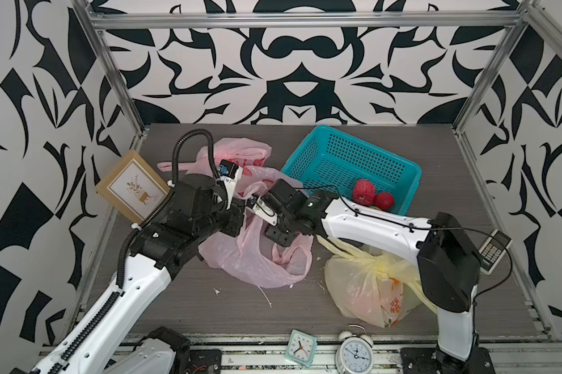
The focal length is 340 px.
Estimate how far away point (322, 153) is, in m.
1.125
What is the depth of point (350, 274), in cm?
76.7
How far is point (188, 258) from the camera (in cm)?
54.2
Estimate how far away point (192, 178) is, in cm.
58.7
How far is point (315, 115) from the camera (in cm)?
123.6
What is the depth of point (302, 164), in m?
1.055
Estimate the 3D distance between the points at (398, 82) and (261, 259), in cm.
74.3
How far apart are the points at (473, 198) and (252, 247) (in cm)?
71.2
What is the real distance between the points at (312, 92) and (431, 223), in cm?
72.9
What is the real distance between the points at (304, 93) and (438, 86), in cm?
45.4
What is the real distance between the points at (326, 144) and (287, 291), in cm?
47.5
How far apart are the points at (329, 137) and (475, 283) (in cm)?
64.1
